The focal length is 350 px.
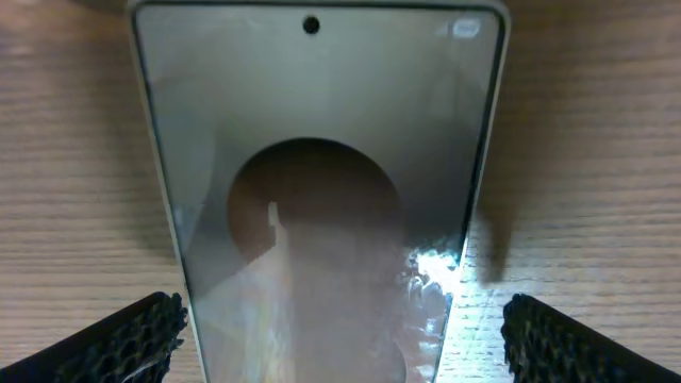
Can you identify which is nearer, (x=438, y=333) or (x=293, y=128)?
(x=293, y=128)

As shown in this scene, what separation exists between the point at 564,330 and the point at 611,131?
49 millimetres

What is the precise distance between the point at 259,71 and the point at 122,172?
0.173 feet

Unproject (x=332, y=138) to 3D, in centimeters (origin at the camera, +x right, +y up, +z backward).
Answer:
(-0.3, 1.2, -7.9)

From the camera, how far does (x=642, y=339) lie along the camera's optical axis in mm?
109

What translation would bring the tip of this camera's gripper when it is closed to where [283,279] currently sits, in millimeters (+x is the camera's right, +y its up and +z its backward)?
(-16, 9, -1)

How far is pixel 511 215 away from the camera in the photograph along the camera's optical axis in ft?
0.308

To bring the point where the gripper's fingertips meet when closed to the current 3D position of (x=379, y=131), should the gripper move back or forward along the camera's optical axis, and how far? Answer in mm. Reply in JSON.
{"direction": "back", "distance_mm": 18}

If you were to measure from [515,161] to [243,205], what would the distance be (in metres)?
0.070

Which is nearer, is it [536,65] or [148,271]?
[536,65]

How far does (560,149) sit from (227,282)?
0.095m

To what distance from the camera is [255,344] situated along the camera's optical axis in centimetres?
10.7

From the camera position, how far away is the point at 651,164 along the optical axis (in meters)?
0.086

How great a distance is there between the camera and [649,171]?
8.7 centimetres

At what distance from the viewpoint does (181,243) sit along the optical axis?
92mm

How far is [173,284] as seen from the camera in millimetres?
110

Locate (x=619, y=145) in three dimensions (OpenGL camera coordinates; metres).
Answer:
(0.068, 0.012, -0.085)

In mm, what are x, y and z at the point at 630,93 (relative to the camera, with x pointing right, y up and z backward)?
(67, 23, -80)

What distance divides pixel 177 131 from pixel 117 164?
29mm

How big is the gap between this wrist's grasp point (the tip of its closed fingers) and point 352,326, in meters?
0.010

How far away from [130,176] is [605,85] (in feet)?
0.403

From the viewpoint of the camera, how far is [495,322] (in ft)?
0.359

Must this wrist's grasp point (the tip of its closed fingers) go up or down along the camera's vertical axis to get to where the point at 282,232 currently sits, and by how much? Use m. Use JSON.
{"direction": "up", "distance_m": 0.023}

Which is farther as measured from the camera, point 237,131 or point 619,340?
point 619,340

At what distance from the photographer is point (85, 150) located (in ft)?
0.305
